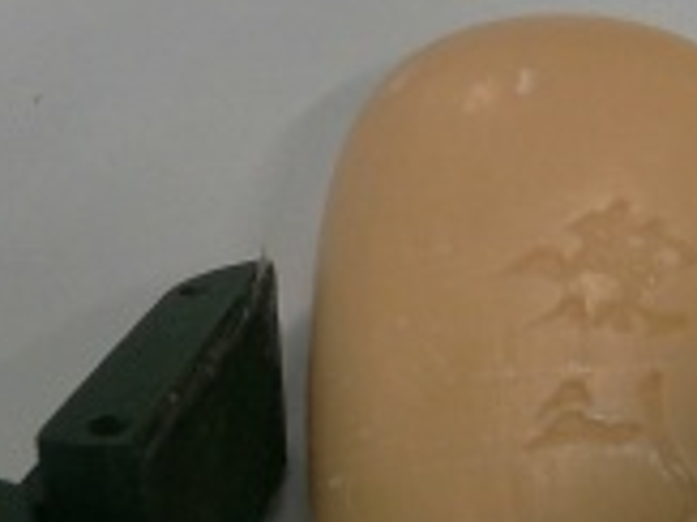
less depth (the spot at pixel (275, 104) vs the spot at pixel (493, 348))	spot at pixel (493, 348)
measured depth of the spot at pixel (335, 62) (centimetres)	12.8
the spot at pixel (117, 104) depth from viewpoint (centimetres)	12.6
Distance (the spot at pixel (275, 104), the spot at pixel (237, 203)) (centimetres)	1.5
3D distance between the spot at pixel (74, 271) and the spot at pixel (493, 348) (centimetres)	6.2
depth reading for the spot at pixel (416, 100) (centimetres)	8.9
